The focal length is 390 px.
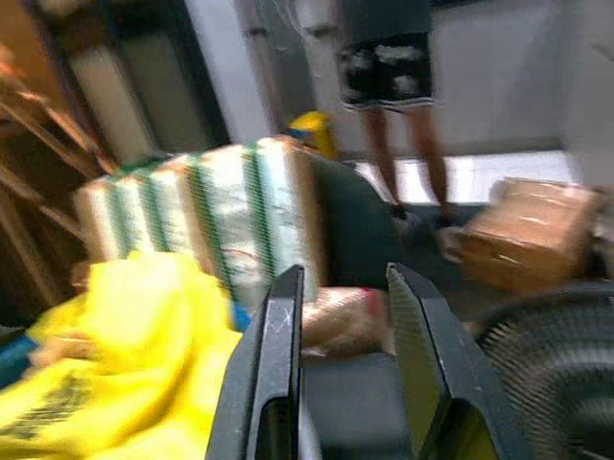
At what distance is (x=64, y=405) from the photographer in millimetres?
283

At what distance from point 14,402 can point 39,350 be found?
76 mm

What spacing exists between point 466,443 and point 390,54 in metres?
1.182

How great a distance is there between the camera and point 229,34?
0.997 m

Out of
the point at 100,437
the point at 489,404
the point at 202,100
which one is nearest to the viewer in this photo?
the point at 489,404

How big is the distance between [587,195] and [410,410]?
45.93 inches

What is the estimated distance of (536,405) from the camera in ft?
1.318

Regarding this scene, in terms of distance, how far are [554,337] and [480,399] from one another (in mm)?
399

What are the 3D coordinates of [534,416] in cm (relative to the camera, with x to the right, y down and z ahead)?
(23.7, 19.8, 40.4)

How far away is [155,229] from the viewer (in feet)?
1.228

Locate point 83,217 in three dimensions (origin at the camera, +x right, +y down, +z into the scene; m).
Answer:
(-0.224, -0.009, 0.390)

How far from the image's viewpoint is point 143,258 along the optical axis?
1.185 ft

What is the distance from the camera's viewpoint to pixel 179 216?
0.371 meters

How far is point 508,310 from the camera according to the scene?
0.414 m

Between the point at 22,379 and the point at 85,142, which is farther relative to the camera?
the point at 85,142

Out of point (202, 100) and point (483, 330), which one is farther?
point (202, 100)

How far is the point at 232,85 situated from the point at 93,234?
73.0cm

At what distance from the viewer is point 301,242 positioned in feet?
1.183

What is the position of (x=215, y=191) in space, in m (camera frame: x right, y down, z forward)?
(-0.086, -0.033, 0.366)

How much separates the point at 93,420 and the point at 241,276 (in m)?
0.160

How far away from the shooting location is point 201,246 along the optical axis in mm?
371

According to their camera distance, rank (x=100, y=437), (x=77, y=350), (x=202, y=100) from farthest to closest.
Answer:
(x=202, y=100) > (x=77, y=350) > (x=100, y=437)

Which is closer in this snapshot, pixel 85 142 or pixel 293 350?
pixel 293 350
